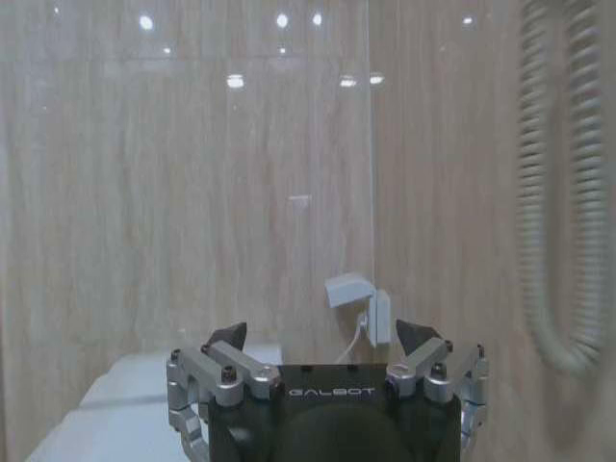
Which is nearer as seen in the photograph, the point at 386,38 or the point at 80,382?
the point at 386,38

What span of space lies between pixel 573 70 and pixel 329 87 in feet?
2.361

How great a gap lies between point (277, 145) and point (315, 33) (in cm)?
27.0

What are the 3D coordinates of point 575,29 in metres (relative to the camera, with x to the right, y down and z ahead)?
(0.194, -0.113, 0.227)

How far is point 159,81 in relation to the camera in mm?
868

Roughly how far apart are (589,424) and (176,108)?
94.9 cm

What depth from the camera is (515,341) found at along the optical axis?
34.0 cm

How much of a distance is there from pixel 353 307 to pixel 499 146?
0.570 metres

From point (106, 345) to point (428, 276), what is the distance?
2.772 feet

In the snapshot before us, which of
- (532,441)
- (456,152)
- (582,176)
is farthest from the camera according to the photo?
(456,152)

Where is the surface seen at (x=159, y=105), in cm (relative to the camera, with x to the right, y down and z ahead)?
(-42.7, -27.4, 86.9)

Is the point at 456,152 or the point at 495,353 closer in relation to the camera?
the point at 495,353

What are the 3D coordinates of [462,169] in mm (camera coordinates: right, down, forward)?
(214, -70, 439)

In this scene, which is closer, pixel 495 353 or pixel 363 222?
pixel 495 353

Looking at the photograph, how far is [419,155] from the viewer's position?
59.4 cm

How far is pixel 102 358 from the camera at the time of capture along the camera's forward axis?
0.844m

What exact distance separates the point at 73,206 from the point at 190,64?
1.440ft

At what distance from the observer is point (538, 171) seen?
22.9 cm

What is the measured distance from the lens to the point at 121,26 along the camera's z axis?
0.864 meters

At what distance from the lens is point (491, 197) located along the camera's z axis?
0.376 meters

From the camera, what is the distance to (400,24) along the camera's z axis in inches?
26.15

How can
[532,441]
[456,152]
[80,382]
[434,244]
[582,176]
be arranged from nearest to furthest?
1. [582,176]
2. [532,441]
3. [456,152]
4. [434,244]
5. [80,382]

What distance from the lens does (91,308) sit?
2.786ft
